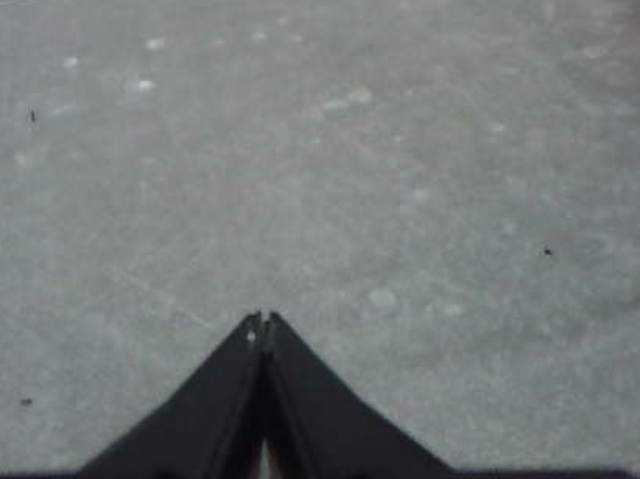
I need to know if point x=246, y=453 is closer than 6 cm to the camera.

No

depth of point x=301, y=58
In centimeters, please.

About 48.8 cm from the camera.

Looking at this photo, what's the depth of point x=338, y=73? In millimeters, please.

Somewhere near 462 mm.

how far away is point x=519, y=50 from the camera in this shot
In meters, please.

Looks like 0.469 m.

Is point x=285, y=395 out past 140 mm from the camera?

No

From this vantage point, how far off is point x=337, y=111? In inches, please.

Approximately 16.7 in.

